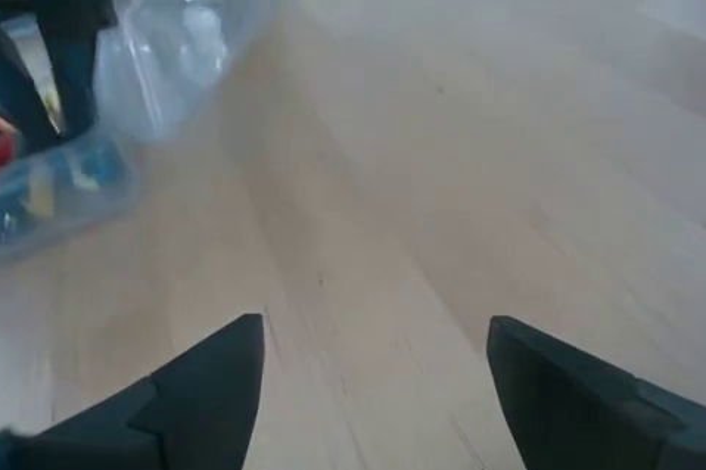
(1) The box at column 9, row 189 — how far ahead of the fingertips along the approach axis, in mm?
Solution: 116mm
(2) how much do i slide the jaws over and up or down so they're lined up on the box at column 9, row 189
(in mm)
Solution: 159mm left, 11mm up
